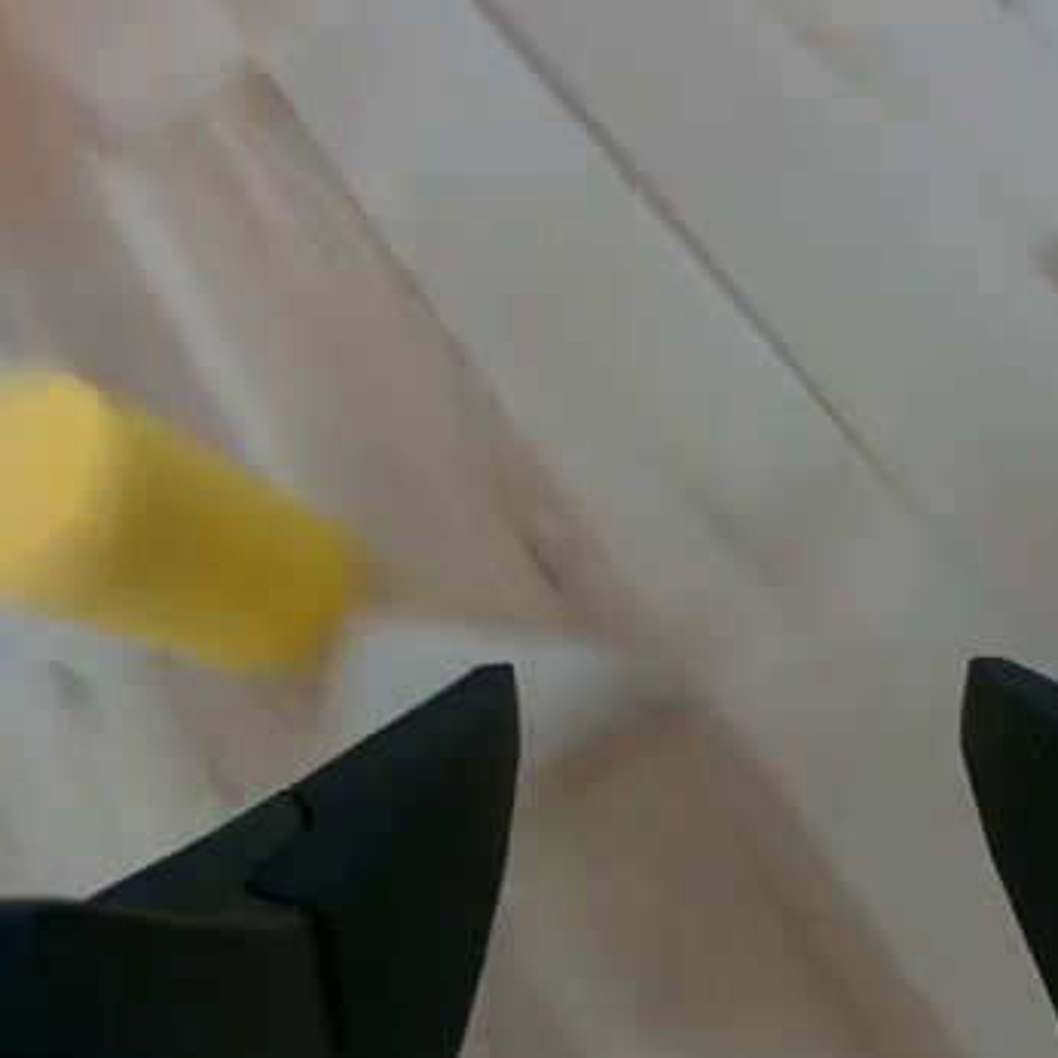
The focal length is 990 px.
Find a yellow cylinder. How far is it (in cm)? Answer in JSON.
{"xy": [96, 521], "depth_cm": 11.8}
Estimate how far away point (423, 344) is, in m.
0.19
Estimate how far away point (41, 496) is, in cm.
12.0
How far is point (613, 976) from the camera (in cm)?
15.0
